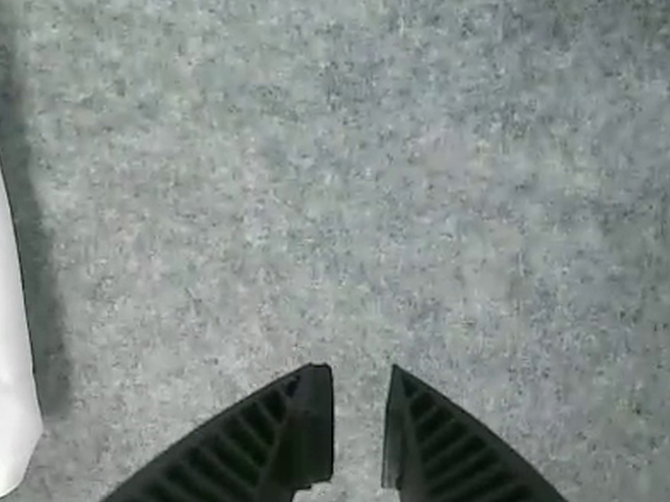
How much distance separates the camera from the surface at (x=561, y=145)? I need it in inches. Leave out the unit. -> 8.8
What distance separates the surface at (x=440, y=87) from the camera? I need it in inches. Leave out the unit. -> 8.8
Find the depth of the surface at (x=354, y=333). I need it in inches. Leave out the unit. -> 9.7
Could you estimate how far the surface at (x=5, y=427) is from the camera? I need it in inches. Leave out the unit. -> 9.7
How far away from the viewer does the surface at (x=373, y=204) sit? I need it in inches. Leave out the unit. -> 9.2
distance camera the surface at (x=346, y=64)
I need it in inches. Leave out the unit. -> 8.9
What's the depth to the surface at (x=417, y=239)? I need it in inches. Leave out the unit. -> 9.3
